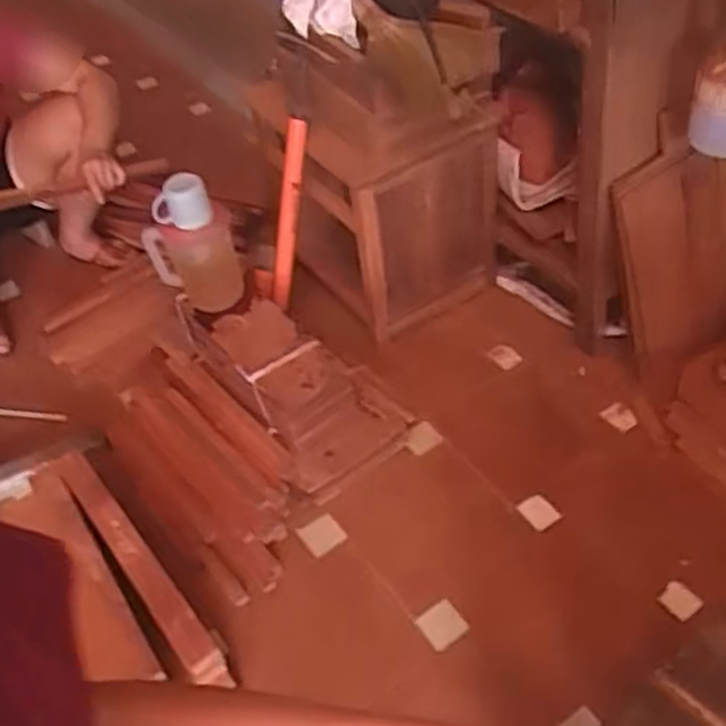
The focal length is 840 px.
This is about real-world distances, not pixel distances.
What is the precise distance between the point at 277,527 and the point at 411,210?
727 mm

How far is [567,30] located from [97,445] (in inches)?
51.64

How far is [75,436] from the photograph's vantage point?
195.3 cm

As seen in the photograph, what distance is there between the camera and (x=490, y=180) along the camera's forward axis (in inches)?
72.90

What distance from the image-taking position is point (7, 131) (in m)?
2.086

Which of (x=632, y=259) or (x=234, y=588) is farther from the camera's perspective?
(x=632, y=259)

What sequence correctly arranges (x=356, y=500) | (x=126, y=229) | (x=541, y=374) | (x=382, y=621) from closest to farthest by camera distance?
(x=382, y=621) → (x=356, y=500) → (x=541, y=374) → (x=126, y=229)

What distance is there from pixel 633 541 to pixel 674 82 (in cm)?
88.0

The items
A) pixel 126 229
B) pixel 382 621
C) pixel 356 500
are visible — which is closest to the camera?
pixel 382 621

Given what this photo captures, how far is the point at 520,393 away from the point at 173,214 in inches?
32.95

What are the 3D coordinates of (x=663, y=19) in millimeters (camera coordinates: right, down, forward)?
(510, -582, 1414)

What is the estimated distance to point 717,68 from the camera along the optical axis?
1.431 m

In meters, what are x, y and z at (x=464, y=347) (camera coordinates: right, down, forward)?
(0.236, -0.035, 1.937)

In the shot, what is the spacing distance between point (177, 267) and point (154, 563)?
610 mm

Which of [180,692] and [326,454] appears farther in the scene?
[326,454]

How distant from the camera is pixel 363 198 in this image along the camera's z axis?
1.687 m

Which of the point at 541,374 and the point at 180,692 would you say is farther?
the point at 541,374

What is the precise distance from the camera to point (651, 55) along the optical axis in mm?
1486

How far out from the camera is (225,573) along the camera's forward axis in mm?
1566

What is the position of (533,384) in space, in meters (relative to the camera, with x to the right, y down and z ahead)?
(0.387, 0.049, 1.878)

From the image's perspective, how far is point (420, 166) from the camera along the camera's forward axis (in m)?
1.765

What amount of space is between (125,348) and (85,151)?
1.623 feet

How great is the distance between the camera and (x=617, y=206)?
5.415ft
